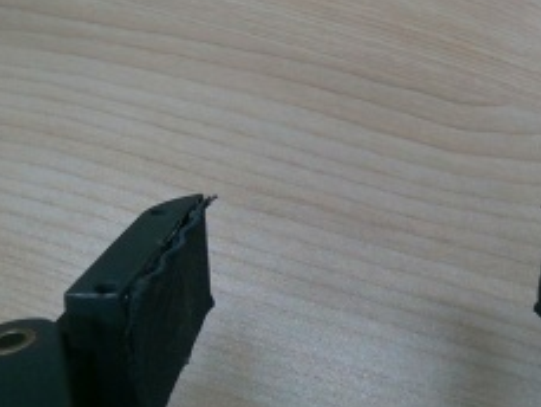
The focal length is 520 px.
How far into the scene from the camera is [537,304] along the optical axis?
0.113 meters

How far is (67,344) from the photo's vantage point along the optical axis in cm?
6.6

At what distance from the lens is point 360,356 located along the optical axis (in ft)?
0.374

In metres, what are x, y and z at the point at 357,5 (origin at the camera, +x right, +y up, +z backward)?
(0.030, 0.068, -0.173)

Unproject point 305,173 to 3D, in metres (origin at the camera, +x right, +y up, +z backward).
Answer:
(0.010, 0.008, -0.140)

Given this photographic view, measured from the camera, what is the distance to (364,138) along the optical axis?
0.474ft

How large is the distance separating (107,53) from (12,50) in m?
0.029

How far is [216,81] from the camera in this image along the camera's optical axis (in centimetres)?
15.9

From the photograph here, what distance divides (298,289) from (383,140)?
0.050m

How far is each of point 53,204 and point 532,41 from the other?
0.504ft

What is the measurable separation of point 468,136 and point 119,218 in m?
0.098

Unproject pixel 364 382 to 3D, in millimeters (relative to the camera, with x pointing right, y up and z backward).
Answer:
(21, -39, -111)

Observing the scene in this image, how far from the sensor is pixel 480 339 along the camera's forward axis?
0.113 metres

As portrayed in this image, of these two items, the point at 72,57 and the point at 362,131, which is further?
the point at 72,57

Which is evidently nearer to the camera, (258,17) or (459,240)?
(459,240)

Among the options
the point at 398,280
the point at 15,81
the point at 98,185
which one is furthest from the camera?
the point at 15,81

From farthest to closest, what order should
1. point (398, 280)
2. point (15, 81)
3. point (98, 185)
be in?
point (15, 81), point (98, 185), point (398, 280)

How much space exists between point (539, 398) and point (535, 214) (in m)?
0.047

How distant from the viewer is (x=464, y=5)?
0.170m

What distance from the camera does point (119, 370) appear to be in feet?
0.214

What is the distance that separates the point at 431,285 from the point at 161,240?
72mm

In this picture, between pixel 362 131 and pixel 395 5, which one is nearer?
pixel 362 131

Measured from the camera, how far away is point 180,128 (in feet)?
0.493
